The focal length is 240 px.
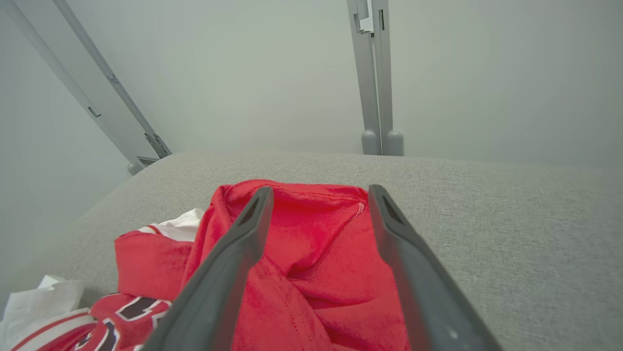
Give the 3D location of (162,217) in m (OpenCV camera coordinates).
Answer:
(-0.208, 0.060, 0.333)

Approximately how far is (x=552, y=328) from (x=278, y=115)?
2.271 feet

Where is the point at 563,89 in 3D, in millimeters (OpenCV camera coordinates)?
(449, -151, 402)

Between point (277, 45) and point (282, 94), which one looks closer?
point (277, 45)

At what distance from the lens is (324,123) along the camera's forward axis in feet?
2.211

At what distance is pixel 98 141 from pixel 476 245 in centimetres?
101.4

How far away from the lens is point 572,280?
15.8cm

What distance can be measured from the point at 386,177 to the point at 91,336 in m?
0.302

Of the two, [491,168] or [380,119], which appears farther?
[380,119]

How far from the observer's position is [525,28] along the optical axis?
37.5 cm

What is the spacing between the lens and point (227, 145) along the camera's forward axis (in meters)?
0.924

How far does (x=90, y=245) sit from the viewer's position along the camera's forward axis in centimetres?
33.3

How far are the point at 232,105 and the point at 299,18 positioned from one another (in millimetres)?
363

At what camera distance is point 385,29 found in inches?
18.30

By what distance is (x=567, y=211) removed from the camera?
0.202m

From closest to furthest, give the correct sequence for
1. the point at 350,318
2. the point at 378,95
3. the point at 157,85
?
the point at 350,318 < the point at 378,95 < the point at 157,85

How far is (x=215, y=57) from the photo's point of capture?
681mm

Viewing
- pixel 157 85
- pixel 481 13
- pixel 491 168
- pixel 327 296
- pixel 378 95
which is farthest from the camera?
pixel 157 85

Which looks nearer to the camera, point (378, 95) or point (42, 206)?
point (378, 95)

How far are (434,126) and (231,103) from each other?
0.598 meters

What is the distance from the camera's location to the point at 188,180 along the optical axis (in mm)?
406

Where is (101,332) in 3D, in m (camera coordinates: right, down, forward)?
(-0.139, 0.104, 0.152)

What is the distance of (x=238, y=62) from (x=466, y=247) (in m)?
0.680
